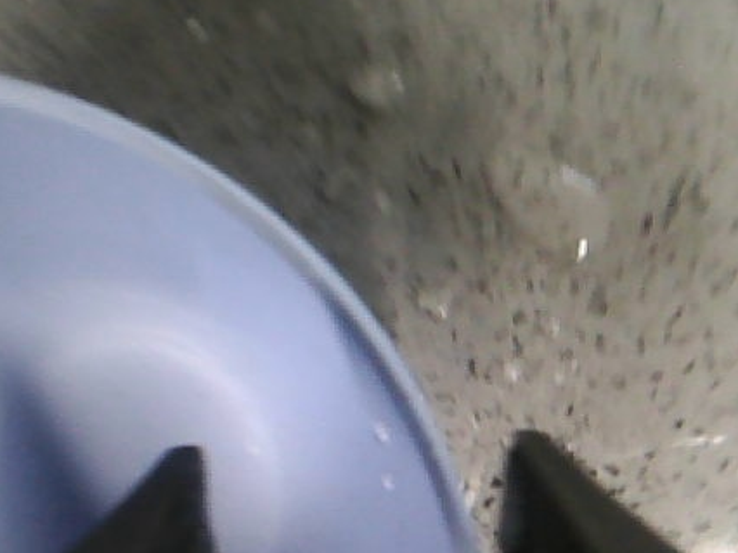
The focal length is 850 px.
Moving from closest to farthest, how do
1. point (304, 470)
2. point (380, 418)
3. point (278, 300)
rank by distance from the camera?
point (380, 418)
point (278, 300)
point (304, 470)

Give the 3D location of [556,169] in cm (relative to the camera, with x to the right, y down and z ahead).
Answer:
(3.7, -2.1, 16.6)

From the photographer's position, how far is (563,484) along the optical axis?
0.321 ft

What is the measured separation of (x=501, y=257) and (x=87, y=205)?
3.09 inches

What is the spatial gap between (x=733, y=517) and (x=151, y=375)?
0.12 meters

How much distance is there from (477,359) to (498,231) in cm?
2.6

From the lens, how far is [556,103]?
165mm

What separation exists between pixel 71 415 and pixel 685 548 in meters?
0.13

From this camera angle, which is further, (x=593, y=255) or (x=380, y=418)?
(x=593, y=255)

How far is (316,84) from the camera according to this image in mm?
171

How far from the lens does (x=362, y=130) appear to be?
6.71 inches

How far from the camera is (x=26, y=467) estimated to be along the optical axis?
0.577ft

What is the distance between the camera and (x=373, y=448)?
12.3cm

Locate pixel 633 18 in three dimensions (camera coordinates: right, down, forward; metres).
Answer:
(0.050, -0.049, 0.162)

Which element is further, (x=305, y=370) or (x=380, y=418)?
(x=305, y=370)

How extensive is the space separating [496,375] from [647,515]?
4.0 cm

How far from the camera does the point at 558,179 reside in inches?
6.52

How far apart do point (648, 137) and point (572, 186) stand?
1.7cm

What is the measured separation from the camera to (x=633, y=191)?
0.16 m

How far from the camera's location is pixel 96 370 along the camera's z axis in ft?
0.57

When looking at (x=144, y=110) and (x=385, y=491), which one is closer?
(x=385, y=491)

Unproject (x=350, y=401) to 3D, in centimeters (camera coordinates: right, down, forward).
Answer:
(-0.3, 1.9, 12.7)

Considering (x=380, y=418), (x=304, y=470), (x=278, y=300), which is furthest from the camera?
(x=304, y=470)
